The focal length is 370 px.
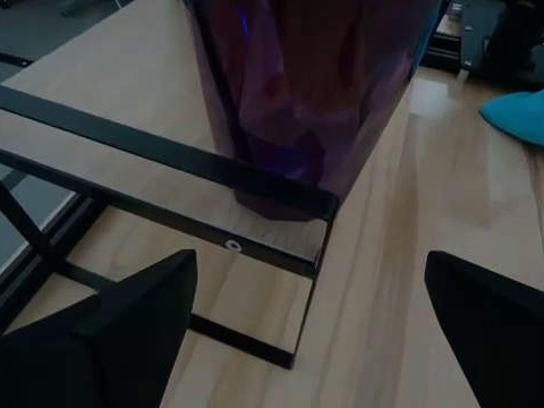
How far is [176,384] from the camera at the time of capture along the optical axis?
243 millimetres

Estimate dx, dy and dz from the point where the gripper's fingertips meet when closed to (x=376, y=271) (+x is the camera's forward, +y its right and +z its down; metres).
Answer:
(0.192, 0.073, 0.036)

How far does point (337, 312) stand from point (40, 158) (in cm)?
21.5

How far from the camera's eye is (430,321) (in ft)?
0.900

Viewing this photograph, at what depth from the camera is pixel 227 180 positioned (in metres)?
0.121

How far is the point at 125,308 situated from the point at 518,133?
466 millimetres

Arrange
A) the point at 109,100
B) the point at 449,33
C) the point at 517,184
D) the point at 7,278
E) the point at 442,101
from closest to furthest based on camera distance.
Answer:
the point at 109,100 → the point at 7,278 → the point at 517,184 → the point at 442,101 → the point at 449,33

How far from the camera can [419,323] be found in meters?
0.273

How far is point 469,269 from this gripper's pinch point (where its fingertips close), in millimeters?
40

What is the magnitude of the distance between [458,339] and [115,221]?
30.0cm

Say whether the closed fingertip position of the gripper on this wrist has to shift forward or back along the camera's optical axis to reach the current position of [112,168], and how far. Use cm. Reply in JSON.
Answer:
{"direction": "forward", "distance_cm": 5.8}

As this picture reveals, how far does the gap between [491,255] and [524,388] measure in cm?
28.3

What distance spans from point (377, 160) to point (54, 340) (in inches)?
14.37

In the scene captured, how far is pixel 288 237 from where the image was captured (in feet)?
0.476

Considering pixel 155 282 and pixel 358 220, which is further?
pixel 358 220

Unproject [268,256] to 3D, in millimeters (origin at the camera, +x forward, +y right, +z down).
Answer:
(146, -1, 21)

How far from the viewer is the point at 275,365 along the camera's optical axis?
0.252m

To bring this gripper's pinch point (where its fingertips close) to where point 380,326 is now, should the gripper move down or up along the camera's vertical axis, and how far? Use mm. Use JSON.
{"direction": "down", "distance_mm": 72}

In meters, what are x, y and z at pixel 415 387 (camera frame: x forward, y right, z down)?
(0.245, 0.098, 0.125)

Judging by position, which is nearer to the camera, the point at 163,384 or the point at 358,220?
the point at 163,384

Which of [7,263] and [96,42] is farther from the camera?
[7,263]

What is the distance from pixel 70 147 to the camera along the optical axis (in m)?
0.174

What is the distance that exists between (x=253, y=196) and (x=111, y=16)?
220mm

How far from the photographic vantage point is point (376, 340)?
0.868 feet

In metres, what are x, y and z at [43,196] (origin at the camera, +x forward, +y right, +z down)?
(1.418, -0.866, -0.028)

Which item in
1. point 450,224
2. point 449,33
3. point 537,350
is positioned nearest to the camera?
point 537,350

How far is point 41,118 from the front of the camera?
0.138m
